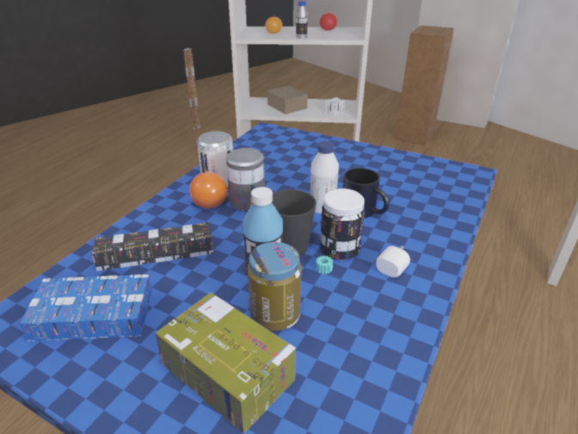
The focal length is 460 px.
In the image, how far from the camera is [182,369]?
57.3cm

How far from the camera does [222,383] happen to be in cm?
51.9

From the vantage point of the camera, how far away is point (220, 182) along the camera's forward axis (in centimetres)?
90.8

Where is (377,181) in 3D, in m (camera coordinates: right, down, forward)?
(0.166, -0.068, 0.879)

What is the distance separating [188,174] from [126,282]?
41.3cm

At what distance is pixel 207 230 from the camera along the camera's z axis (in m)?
0.809

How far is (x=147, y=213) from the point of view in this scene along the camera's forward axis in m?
0.922

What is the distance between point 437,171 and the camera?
106.9 centimetres

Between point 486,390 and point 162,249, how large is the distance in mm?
1332

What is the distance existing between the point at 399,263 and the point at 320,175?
23.3cm

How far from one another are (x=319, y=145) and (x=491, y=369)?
49.28 inches

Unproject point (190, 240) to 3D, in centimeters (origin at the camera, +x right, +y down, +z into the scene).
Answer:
(-17.1, 4.1, 78.5)

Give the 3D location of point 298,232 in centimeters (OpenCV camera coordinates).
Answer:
(1.4, 2.6, 76.7)

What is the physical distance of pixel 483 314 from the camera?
1.904 m

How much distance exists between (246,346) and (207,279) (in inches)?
8.63

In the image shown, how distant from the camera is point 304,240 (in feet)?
2.586

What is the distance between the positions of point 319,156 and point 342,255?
201 millimetres

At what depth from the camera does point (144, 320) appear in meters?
0.673
